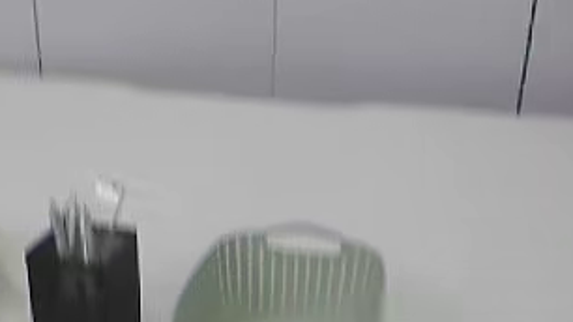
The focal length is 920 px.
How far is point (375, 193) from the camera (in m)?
1.115
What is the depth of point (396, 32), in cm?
139.2
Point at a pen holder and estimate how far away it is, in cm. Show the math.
Location: (83, 302)
Edges: (30, 299), (139, 294)
Span in pixels = √((139 − 30)² + (299 − 294)²) = 109 px
Actual span ≈ 9.5 cm
Depth = focal length × actual span / span in pixels = 920 × 9.5 / 109 = 80.2 cm
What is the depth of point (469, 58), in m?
1.381
